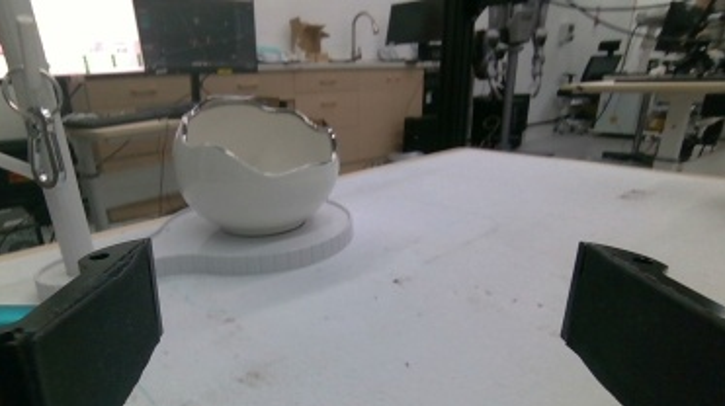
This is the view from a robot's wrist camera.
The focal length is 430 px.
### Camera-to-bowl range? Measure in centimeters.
29.9

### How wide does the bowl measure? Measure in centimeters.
12.1

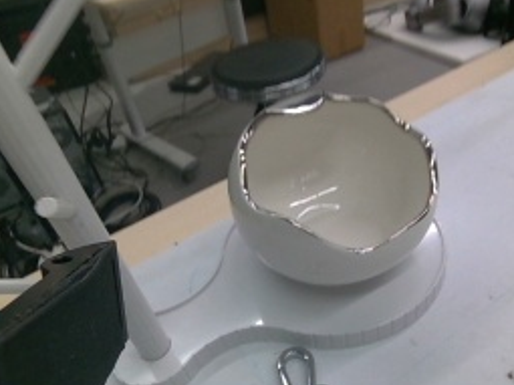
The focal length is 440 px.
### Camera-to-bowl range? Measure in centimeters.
33.0

